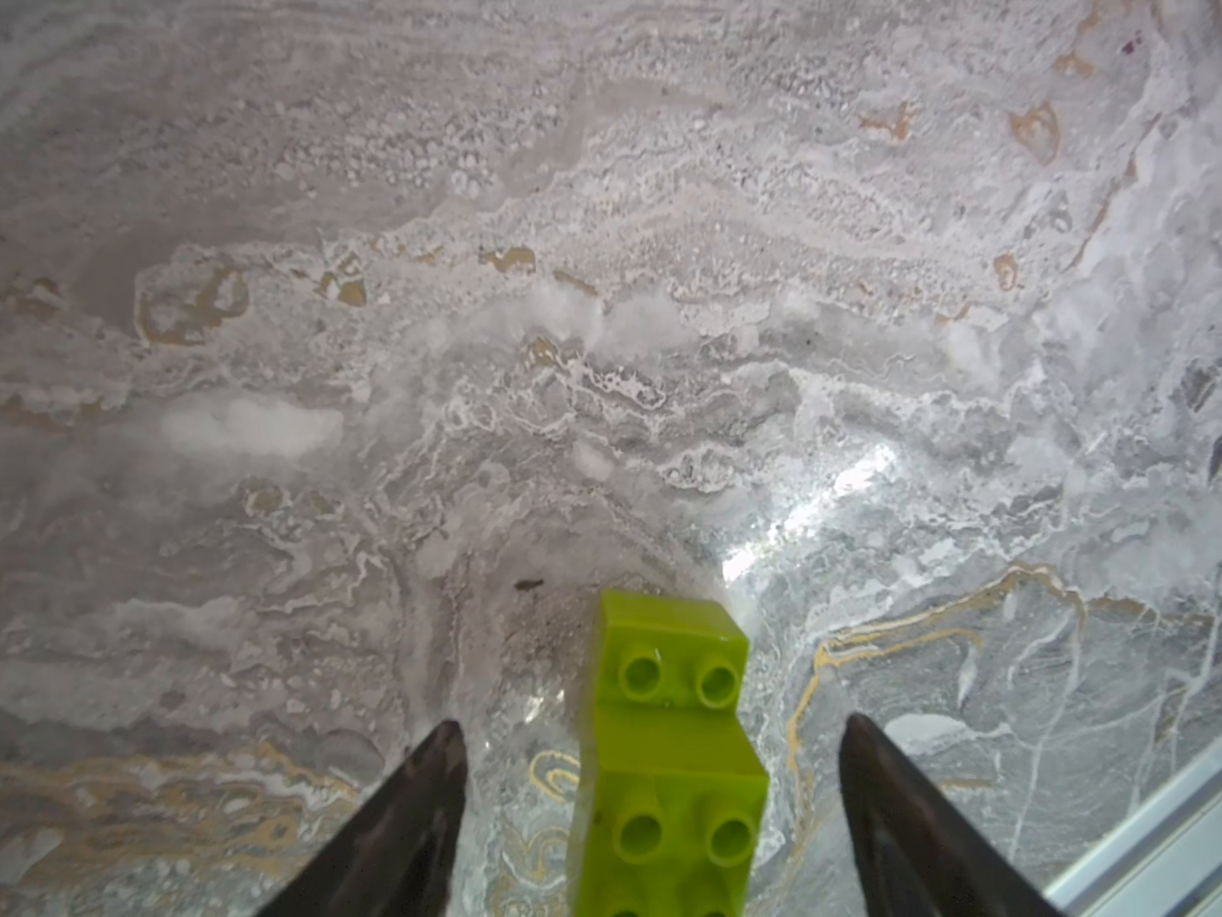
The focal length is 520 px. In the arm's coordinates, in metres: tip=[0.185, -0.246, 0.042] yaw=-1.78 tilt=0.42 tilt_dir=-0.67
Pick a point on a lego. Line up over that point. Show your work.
Lego: at (674, 778)
Where the gripper would land: (656, 741)
Offset right in the image ≈ 0.002 m
Offset up in the image ≈ -0.004 m
Image right, in the arm's axes = (cos(yaw), sin(yaw)) = (cos(-1.78), sin(-1.78)) = (-0.208, -0.978)
Image up, in the arm's axes = (-sin(yaw), cos(yaw)) = (0.978, -0.208)
Move = offset right × image right + offset up × image up = 0.002 × (-0.208, -0.978) + (-0.004) × (0.978, -0.208) = (-0.004, -0.001) m
Goal = tip + move = (0.185, -0.246) + (-0.004, -0.001) = (0.181, -0.247) m
Distance to move = √((-0.004)² + (-0.001)²) = 0.004 m
Lined up already (within 0.02 m)? 0.004 < 0.02, so yes
